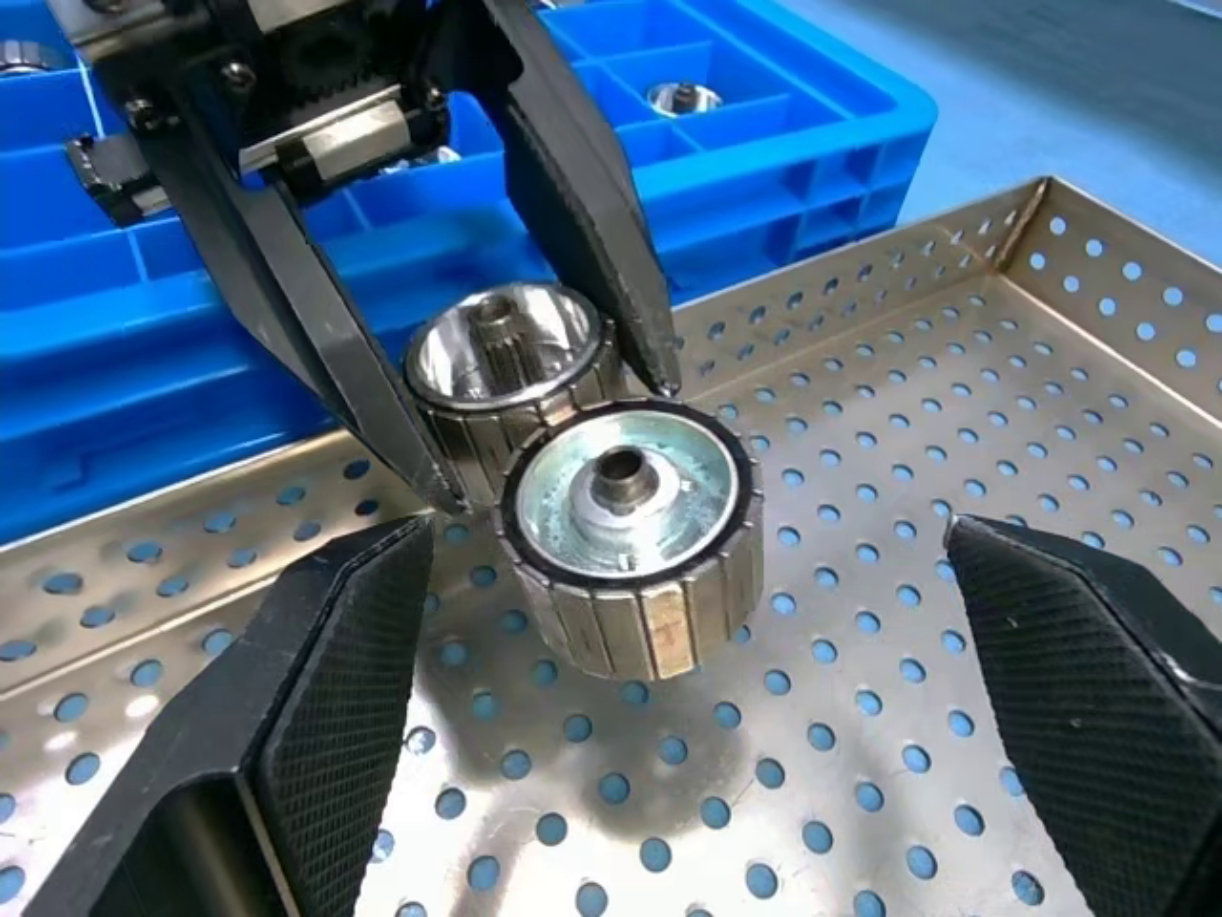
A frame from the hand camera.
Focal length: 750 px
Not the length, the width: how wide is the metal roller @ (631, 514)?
3.4 centimetres
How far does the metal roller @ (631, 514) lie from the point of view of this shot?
10.2 centimetres
